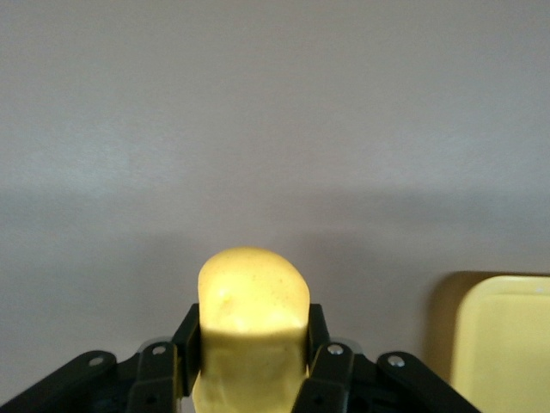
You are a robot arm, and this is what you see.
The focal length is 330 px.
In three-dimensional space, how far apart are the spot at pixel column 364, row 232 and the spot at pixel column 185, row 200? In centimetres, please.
approx. 15.2 centimeters
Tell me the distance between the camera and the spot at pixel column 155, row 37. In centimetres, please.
approx. 26.5 centimeters
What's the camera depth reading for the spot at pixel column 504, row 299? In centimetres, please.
approx. 28.7 centimeters
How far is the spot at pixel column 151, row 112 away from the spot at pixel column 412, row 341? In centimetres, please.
approx. 29.2 centimeters
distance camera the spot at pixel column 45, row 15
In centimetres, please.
approx. 26.2 centimeters
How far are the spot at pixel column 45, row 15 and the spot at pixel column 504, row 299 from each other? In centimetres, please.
approx. 44.6 centimeters
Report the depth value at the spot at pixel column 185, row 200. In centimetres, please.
approx. 27.4 centimeters
